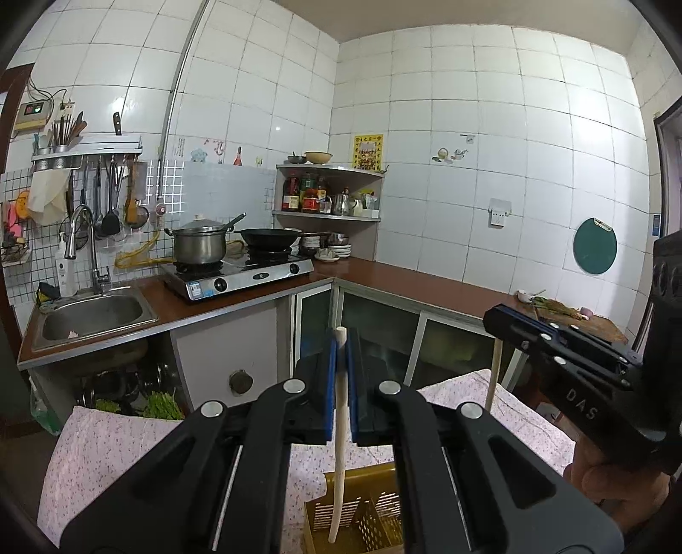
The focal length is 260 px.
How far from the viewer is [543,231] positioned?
47.97 inches

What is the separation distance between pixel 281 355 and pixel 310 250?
82.7cm

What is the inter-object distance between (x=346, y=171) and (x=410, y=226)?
22.39 inches

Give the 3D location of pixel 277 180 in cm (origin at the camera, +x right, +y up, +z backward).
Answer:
(-43.1, 62.6, -168.5)

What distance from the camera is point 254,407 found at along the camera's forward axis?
6.8 cm

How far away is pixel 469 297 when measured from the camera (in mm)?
1285

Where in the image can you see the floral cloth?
(107, 460)

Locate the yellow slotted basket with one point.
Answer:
(362, 512)

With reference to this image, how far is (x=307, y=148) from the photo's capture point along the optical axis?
6.019 feet

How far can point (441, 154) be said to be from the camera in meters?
1.52

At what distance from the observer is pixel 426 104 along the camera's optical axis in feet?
4.88

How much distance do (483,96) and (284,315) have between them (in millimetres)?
1815

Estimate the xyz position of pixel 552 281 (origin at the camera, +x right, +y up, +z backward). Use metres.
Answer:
(1.289, -0.053, -1.224)

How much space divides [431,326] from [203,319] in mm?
977

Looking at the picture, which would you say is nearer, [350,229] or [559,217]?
[559,217]

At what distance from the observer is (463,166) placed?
145.3 centimetres

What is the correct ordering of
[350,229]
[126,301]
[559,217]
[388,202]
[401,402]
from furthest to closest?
[350,229] > [388,202] > [559,217] > [126,301] > [401,402]

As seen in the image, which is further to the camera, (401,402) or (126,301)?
(126,301)

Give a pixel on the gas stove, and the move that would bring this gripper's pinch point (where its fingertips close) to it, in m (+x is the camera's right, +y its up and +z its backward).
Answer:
[239,277], offset (-0.412, 0.014, -0.889)

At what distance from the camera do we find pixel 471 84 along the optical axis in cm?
126.3
